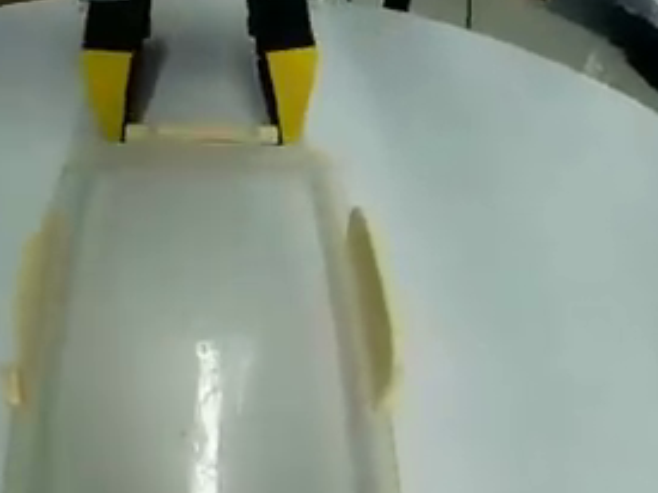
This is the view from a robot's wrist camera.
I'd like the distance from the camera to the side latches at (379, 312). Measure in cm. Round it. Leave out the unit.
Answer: 17
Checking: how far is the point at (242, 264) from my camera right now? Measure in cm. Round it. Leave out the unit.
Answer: 18
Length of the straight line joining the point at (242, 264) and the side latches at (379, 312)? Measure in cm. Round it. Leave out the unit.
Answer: 5
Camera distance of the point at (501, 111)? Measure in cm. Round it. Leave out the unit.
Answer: 32
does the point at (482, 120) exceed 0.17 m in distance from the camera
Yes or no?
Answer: yes
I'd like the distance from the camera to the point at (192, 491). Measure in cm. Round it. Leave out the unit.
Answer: 12
